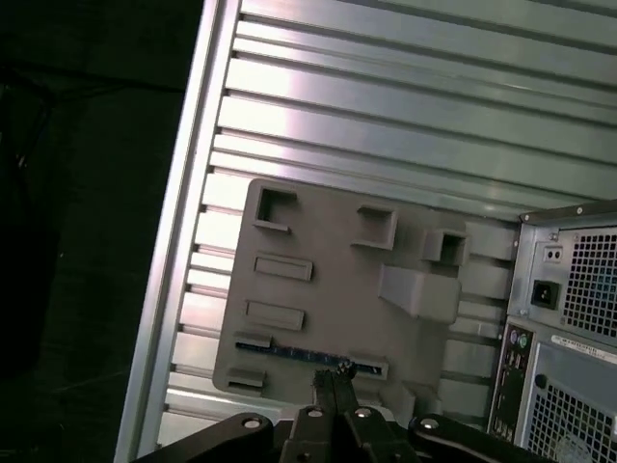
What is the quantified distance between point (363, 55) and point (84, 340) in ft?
3.906

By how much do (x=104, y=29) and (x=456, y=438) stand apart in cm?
149.9

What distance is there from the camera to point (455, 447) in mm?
104

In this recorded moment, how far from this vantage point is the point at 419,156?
1.258 feet

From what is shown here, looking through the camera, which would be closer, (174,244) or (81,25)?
(174,244)

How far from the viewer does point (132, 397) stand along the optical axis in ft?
1.211

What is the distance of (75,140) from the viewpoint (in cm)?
119.4

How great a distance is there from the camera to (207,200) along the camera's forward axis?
1.245 ft

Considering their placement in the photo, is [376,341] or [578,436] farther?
[376,341]

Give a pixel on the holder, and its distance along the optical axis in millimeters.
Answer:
[318,242], 372 millimeters

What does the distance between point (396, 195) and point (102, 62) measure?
4.031 feet

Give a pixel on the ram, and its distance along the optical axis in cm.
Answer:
(290, 352), 35.8 cm

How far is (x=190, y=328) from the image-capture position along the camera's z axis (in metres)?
0.378

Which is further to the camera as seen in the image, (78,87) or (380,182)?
(78,87)

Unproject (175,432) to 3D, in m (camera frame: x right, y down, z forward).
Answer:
(-0.128, 0.191, 0.369)

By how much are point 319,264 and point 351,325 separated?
0.217ft

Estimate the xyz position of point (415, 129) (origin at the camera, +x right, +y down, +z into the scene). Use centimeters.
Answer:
(10.9, -10.8, 38.5)

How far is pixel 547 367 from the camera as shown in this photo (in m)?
0.303

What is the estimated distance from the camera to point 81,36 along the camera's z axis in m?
1.216
